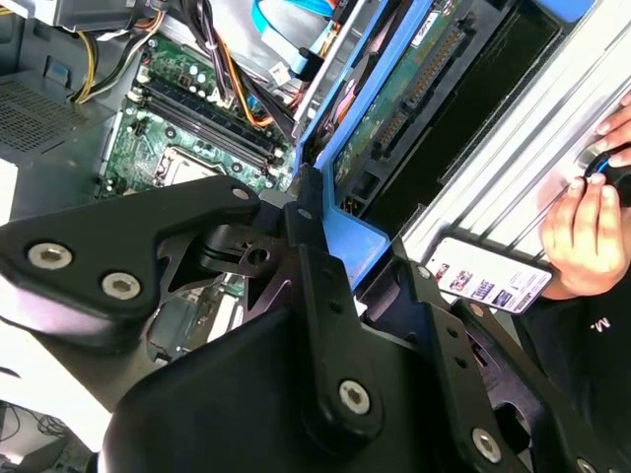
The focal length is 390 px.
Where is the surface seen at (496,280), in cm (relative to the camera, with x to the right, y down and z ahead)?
(22.9, 5.8, 48.9)

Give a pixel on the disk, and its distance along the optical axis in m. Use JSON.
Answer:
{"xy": [394, 107], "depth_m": 0.121}

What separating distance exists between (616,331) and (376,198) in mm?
555

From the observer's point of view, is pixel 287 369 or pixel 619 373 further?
pixel 619 373

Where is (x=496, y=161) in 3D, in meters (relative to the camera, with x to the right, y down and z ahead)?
(0.199, -0.080, 0.423)

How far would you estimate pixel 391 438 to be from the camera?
6.8cm

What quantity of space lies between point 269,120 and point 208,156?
95 millimetres

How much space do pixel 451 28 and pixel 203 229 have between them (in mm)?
88

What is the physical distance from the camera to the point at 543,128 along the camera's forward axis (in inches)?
15.90

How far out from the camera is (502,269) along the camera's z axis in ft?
1.578

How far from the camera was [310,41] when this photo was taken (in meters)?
0.367

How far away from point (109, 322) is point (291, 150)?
357 mm

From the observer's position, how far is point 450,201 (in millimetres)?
450

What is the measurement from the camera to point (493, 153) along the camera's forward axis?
41.9 cm

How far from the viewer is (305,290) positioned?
82 mm

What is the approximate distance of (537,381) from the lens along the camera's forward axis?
97 mm

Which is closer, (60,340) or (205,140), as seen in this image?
(60,340)

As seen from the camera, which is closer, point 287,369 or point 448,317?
point 287,369
